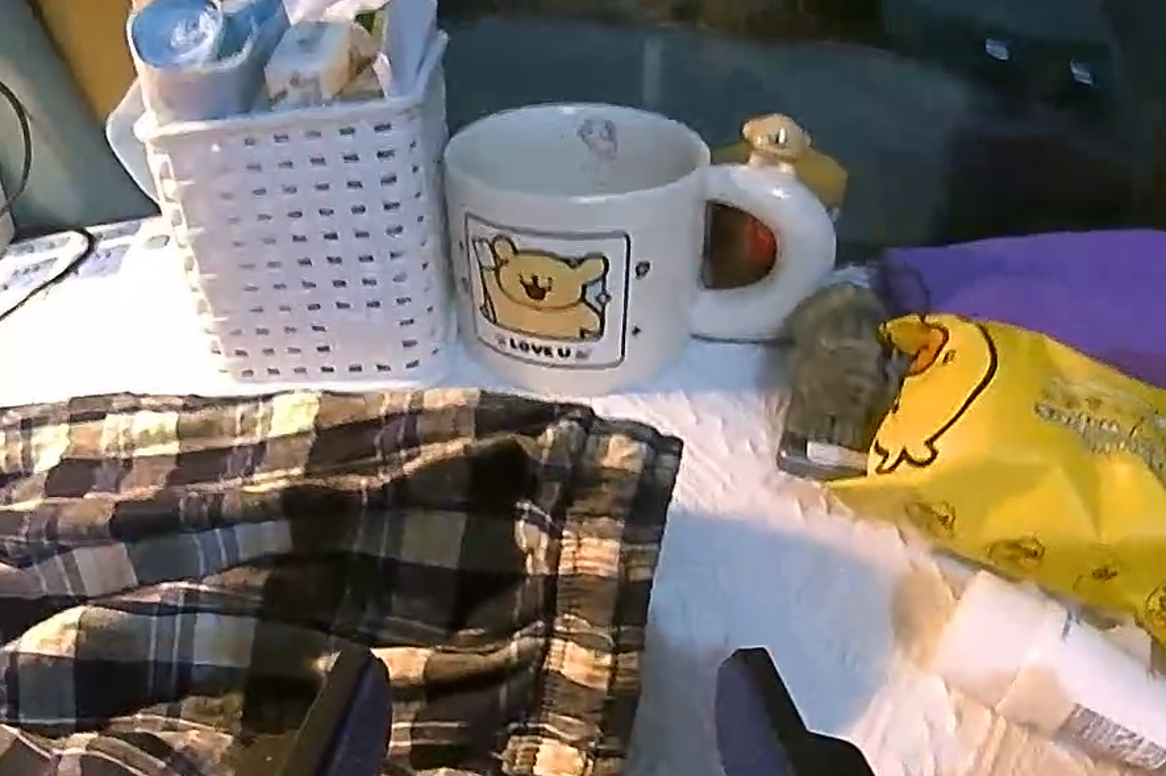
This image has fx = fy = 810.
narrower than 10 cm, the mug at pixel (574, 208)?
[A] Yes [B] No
B

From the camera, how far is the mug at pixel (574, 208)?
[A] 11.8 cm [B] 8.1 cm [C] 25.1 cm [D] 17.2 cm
C

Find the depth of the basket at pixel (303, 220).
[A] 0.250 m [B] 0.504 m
A

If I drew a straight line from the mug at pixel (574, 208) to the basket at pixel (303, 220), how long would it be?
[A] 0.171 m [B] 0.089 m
B

